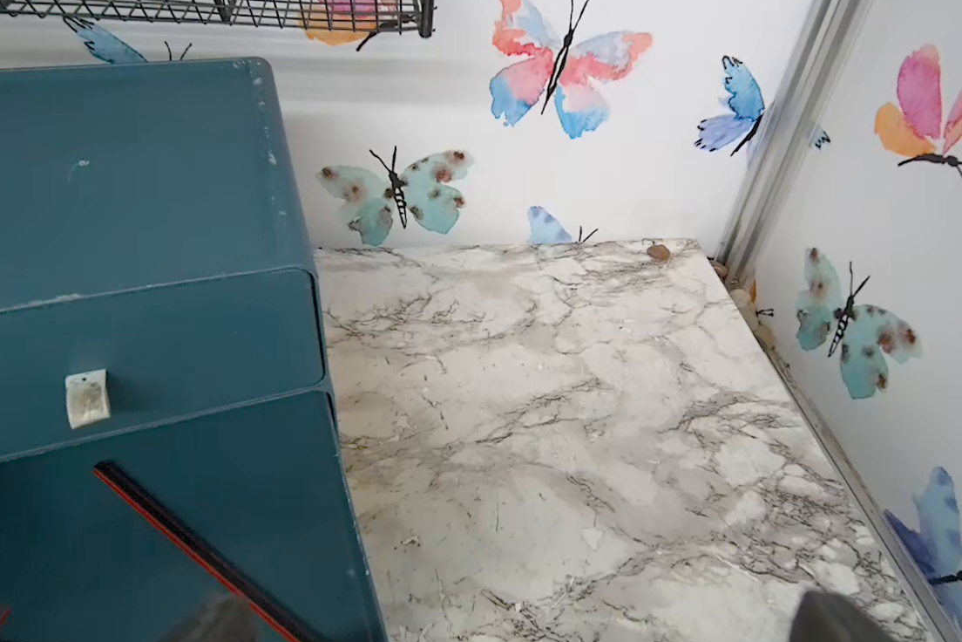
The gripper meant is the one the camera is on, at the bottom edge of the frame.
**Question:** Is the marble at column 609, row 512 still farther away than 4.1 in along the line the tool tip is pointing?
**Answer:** Yes

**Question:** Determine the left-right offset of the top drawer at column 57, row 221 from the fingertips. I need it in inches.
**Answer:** Left by 7.6 in

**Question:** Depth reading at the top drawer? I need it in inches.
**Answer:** 9.8 in

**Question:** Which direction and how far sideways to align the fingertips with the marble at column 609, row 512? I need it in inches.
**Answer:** Right by 2.9 in

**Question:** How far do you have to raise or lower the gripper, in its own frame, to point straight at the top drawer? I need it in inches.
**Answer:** Up by 0.2 in

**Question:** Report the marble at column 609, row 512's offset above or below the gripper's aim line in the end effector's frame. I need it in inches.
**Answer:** Down by 9.2 in

